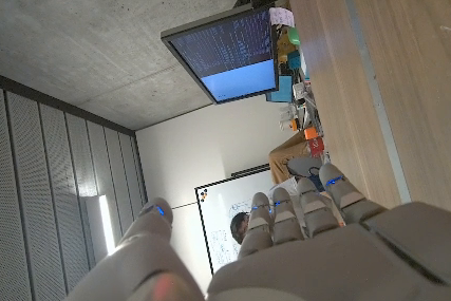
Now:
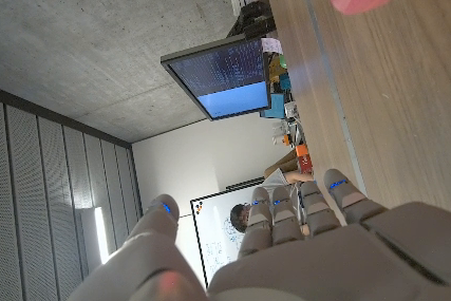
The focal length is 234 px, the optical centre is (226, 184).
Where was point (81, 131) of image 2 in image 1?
[84, 119]
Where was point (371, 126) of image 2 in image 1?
[416, 78]
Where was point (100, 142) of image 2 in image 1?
[104, 129]
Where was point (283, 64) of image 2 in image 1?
[294, 40]
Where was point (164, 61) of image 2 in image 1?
[164, 37]
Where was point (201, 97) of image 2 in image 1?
[204, 78]
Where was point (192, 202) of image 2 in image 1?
[197, 189]
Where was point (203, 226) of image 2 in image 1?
[208, 214]
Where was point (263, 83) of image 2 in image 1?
[271, 62]
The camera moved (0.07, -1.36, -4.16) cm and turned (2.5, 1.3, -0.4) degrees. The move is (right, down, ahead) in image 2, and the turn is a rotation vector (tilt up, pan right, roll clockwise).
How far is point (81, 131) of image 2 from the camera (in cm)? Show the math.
Match in image 1: (84, 119)
Lens distortion: small, but non-square pixels can throw off triangulation
Estimated depth ≈ 200.4 cm
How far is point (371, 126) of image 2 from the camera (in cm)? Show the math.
Match in image 1: (416, 78)
Lens distortion: small, but non-square pixels can throw off triangulation
Estimated depth ≈ 22.6 cm
